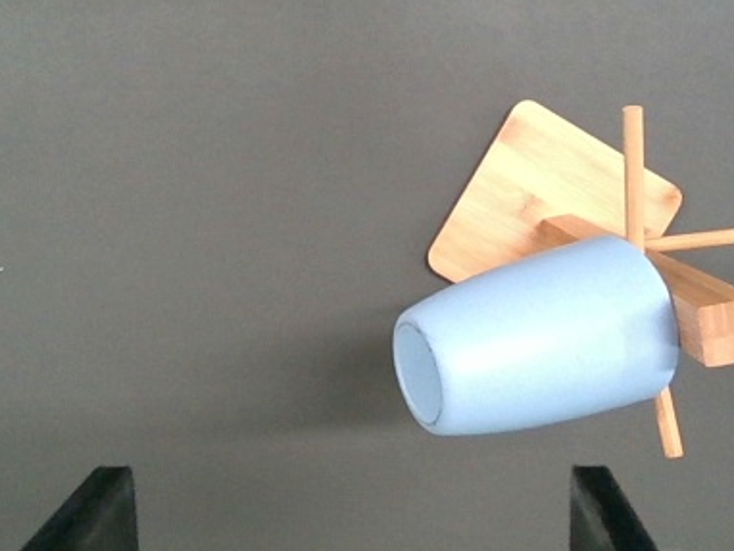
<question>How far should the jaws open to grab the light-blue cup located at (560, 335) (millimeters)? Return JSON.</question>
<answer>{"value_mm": 67}</answer>
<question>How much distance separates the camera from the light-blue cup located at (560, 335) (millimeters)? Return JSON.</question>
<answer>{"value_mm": 298}</answer>
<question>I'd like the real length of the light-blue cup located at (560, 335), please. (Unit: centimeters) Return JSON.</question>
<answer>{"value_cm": 11.9}</answer>
